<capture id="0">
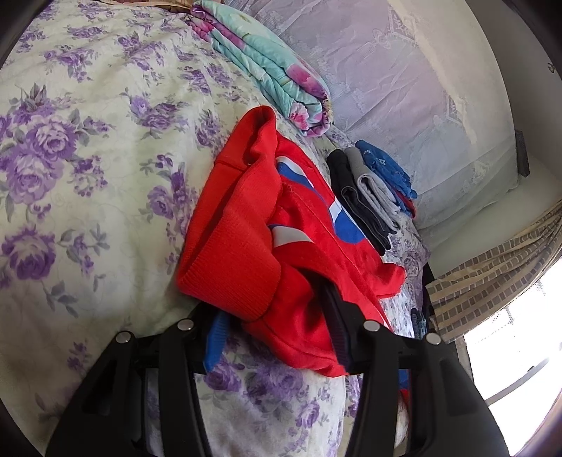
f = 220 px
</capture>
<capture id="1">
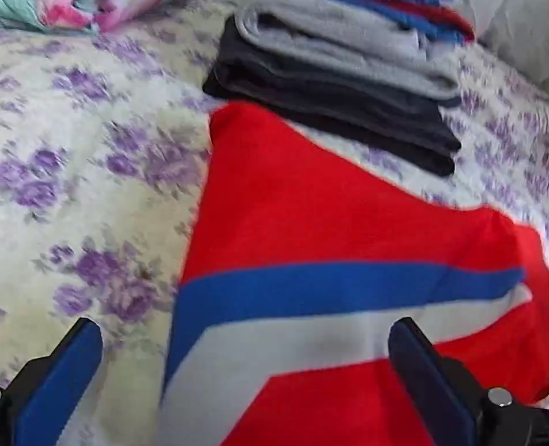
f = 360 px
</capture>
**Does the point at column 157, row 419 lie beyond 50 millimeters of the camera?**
yes

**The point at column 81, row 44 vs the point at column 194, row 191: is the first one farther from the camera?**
yes

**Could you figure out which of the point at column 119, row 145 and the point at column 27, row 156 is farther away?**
point at column 119, row 145

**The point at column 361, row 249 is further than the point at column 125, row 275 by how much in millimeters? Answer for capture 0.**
368

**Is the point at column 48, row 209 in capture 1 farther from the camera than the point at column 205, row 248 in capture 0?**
yes

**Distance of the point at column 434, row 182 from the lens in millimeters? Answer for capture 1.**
329

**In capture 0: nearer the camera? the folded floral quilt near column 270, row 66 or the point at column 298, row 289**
point at column 298, row 289

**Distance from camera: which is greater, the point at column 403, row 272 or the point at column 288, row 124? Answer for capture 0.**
point at column 403, row 272

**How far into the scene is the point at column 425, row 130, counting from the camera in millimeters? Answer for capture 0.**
708

